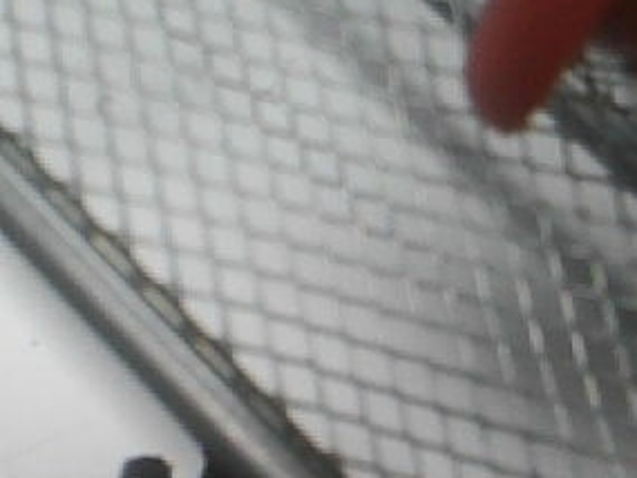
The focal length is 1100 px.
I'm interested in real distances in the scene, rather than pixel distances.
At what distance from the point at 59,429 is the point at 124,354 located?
5.3cm

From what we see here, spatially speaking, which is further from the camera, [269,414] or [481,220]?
[481,220]

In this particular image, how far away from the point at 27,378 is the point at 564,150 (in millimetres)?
98

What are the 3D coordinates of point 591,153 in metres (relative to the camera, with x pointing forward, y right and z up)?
(0.179, 0.042, 0.013)

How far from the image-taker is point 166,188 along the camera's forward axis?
18.7 centimetres

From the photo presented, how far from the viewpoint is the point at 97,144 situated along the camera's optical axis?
18.8 cm

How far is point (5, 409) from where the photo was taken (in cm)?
17.7

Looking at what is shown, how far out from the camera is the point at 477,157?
193 millimetres

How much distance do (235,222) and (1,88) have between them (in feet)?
0.157

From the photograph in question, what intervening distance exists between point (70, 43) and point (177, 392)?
88mm

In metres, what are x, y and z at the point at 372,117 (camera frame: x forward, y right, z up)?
(0.193, 0.009, 0.021)

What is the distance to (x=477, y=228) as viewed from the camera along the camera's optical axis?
190mm

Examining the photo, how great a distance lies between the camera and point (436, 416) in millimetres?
184

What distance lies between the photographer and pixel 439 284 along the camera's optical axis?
18.8cm

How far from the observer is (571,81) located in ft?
0.562

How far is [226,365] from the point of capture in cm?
13.0

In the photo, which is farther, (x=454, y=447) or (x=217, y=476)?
(x=454, y=447)

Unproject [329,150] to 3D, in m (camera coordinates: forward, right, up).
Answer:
(0.191, 0.002, 0.015)

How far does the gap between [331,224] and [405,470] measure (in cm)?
4.2

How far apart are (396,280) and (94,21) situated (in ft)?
0.229
